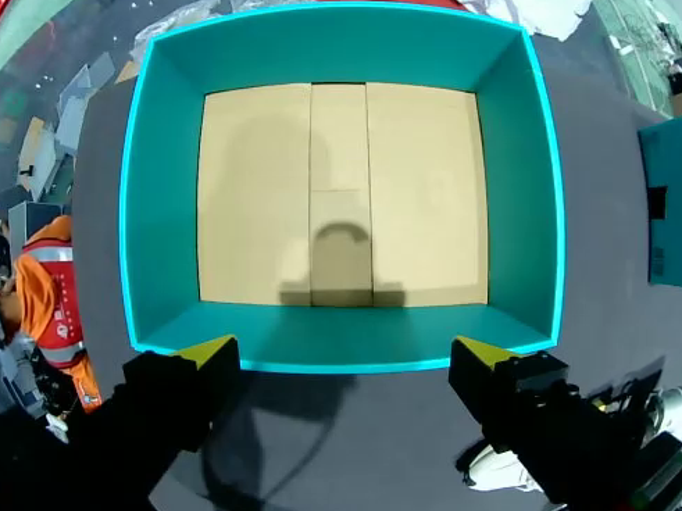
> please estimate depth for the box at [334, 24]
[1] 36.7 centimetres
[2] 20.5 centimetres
[2]
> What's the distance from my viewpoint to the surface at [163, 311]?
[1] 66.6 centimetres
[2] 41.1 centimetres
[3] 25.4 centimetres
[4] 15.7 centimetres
[3]
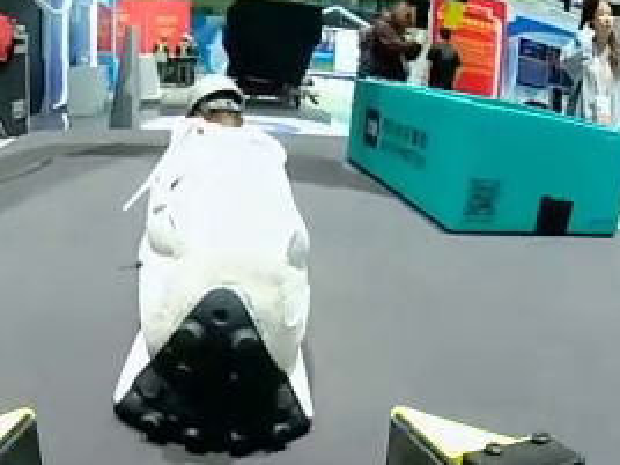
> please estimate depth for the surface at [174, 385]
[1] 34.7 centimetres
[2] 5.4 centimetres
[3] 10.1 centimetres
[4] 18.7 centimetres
[4]
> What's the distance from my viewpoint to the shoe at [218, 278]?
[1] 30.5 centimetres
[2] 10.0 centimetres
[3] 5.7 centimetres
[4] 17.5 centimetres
[4]
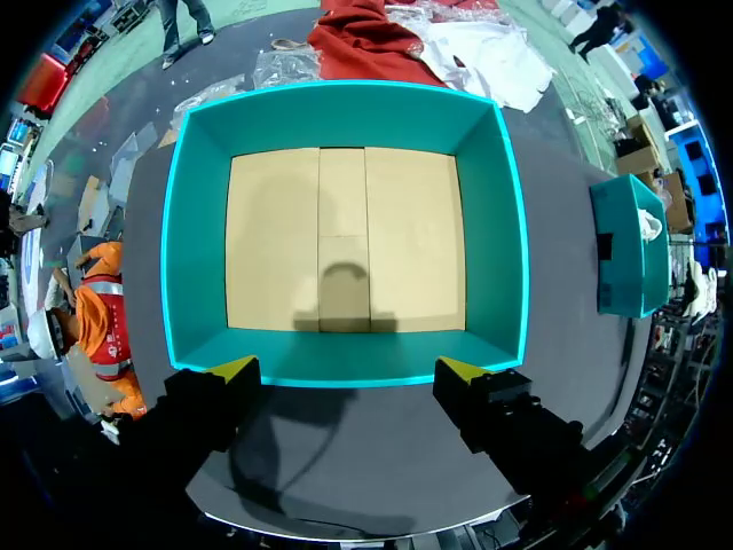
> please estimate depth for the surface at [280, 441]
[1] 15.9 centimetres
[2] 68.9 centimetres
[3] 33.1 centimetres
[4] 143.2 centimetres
[3]
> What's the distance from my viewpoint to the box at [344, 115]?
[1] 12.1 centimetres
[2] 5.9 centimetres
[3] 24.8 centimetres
[3]
